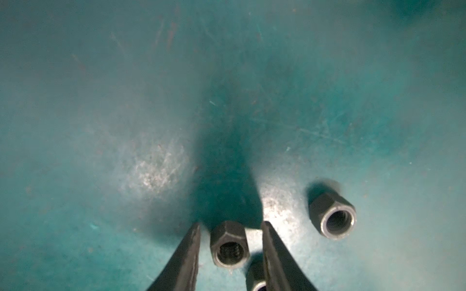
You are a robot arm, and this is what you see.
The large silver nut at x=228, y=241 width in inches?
0.8 in

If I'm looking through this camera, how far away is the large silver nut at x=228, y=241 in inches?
3.4 in

